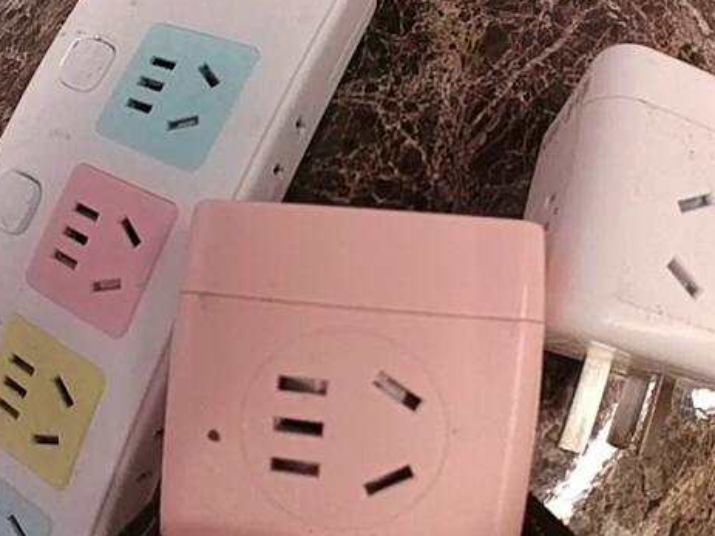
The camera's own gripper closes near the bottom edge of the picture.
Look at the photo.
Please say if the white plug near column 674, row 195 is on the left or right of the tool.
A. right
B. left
A. right

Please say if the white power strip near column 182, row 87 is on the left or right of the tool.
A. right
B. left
B. left

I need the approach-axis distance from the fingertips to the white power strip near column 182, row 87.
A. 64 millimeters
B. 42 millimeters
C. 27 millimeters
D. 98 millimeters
A. 64 millimeters

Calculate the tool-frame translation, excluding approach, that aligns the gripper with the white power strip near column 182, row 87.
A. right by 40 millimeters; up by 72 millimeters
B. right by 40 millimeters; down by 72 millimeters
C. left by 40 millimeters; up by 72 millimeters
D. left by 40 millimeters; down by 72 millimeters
C. left by 40 millimeters; up by 72 millimeters

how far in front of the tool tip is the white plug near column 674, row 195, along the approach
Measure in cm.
1.2 centimeters

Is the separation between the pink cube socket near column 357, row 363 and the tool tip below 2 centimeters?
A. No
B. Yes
A. No

